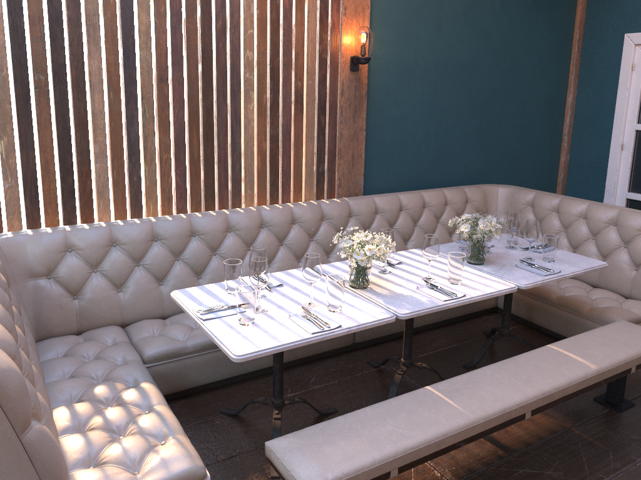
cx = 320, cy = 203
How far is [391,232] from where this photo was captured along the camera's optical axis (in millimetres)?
2992

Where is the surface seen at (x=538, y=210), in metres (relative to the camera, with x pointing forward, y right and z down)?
(4.50, 1.77, 0.06)

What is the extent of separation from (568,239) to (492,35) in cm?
189

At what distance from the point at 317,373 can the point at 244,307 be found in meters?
1.18

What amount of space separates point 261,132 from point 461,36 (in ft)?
6.60

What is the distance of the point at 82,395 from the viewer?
248cm

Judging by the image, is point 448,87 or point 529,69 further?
point 529,69

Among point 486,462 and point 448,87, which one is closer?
point 486,462

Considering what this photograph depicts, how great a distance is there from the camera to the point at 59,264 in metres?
3.06

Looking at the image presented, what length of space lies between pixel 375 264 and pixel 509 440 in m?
1.12

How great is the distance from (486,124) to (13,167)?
12.4ft

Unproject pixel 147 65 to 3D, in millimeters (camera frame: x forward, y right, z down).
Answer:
(3338, -1043, -829)

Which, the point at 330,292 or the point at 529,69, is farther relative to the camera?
the point at 529,69

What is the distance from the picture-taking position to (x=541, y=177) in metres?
5.56

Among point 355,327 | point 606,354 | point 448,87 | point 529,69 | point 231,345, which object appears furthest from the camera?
point 529,69

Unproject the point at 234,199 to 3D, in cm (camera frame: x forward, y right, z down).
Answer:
(380, -59, -2)

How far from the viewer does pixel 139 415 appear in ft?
7.69

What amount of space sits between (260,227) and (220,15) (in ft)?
4.54

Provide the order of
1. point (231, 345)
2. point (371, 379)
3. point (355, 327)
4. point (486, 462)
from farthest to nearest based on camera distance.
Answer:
point (371, 379)
point (486, 462)
point (355, 327)
point (231, 345)

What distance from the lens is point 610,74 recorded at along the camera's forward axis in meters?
5.21

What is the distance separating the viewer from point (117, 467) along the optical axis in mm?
2022

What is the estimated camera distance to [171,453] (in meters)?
2.06

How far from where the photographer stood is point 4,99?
298 cm
